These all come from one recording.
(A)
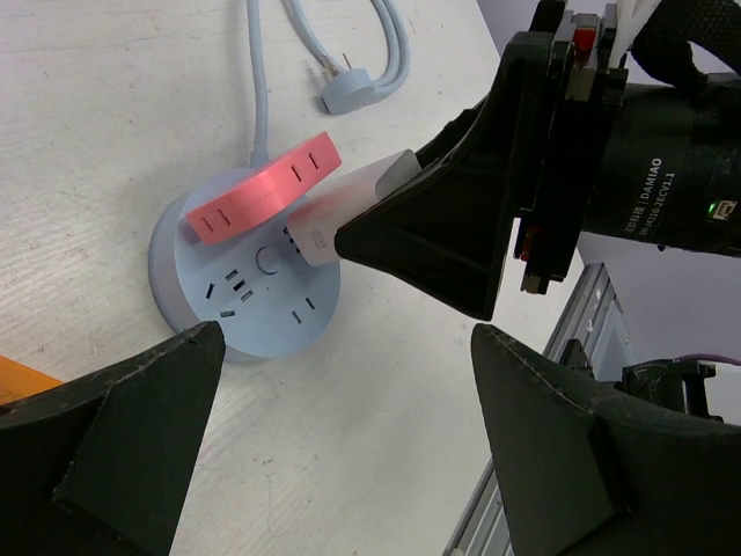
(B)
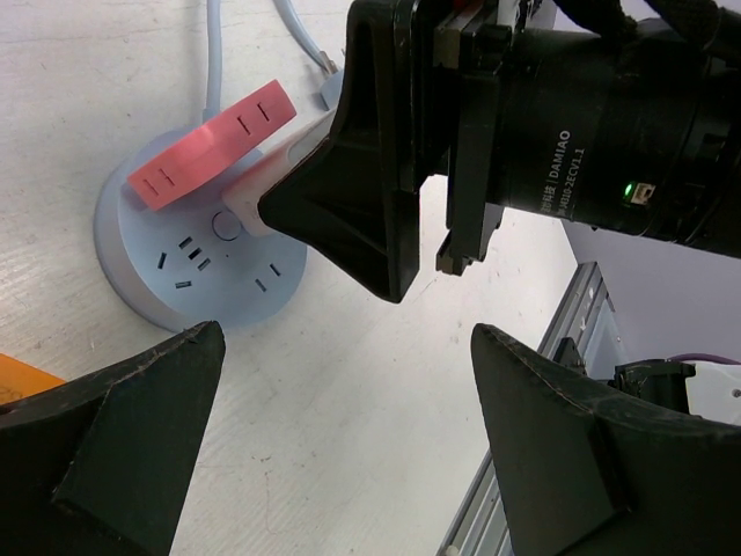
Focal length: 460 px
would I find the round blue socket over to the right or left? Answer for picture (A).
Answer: Left
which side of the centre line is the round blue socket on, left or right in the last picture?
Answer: Left
